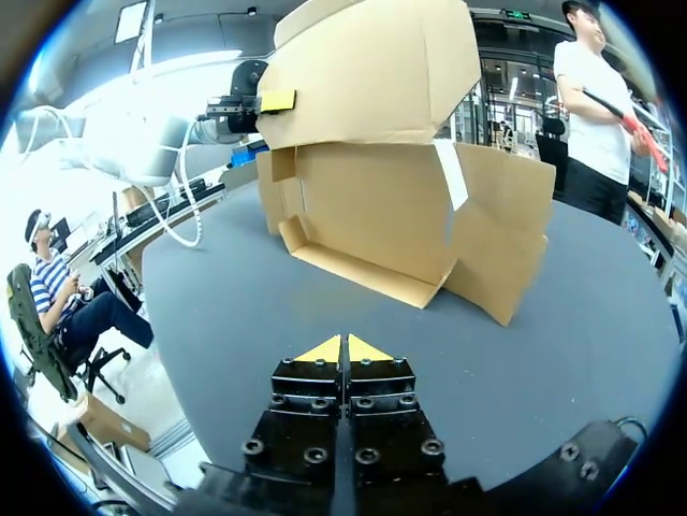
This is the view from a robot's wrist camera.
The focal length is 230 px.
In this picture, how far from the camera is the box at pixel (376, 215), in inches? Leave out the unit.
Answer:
8.8
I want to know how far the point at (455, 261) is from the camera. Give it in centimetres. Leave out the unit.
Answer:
18.2
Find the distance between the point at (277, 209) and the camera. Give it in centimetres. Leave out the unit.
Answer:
32.0
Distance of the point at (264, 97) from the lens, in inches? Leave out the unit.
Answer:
6.8
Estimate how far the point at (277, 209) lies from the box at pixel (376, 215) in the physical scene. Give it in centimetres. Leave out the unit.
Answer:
16.6
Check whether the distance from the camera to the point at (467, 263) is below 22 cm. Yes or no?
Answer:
Yes
